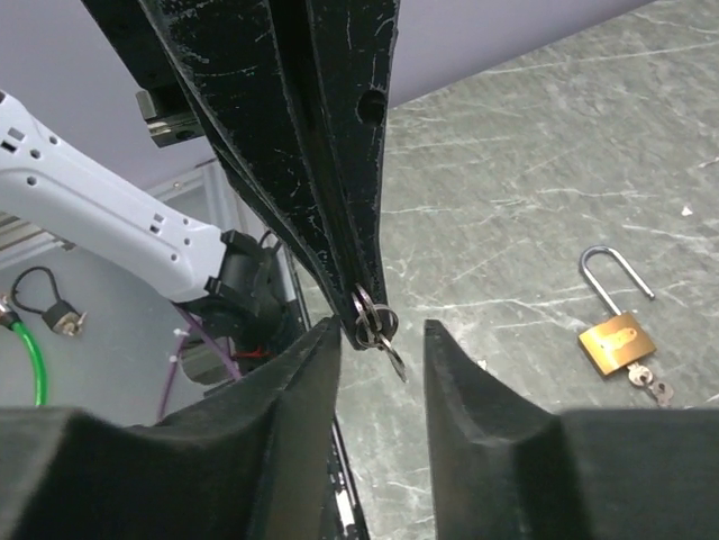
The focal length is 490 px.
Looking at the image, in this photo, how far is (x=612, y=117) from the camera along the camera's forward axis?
0.588 m

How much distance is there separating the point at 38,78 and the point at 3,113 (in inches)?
12.08

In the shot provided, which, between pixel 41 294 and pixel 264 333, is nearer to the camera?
pixel 264 333

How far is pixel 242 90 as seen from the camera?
0.103 meters

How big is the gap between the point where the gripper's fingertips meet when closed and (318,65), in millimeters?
77

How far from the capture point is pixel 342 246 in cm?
13.8

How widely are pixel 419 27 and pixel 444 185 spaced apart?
0.219 m

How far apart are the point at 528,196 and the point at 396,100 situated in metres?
0.267

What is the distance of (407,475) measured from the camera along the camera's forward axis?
46.0cm

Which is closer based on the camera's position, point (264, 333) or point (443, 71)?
point (264, 333)

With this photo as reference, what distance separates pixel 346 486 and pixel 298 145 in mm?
426

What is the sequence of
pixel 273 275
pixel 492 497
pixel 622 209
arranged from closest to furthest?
pixel 492 497 < pixel 622 209 < pixel 273 275

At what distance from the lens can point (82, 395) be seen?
1.962 ft

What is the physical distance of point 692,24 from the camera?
62.5 centimetres

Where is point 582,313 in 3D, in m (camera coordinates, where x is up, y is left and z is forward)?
(-0.044, -0.230, 0.484)

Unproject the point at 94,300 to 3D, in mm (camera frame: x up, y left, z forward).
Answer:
(-40, 344, 663)

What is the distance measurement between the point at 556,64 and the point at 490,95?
4.07 inches

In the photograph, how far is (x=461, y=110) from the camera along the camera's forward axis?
660 mm

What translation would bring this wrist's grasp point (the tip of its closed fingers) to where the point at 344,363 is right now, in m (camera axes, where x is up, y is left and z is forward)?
(-0.083, 0.022, 0.383)

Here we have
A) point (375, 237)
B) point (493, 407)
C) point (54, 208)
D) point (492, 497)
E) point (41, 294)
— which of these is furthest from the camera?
point (41, 294)

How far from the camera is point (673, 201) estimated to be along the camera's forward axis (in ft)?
1.681

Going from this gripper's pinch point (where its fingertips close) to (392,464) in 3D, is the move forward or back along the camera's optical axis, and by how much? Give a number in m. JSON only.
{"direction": "forward", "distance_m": 0.318}

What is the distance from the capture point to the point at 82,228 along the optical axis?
37.5 cm

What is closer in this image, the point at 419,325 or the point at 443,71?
the point at 419,325

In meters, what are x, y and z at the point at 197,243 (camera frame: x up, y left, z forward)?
(0.023, 0.139, 0.434)

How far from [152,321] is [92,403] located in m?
0.111

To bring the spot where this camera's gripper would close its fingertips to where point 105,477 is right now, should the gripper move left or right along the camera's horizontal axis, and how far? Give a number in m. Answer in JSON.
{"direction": "left", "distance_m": 0.025}
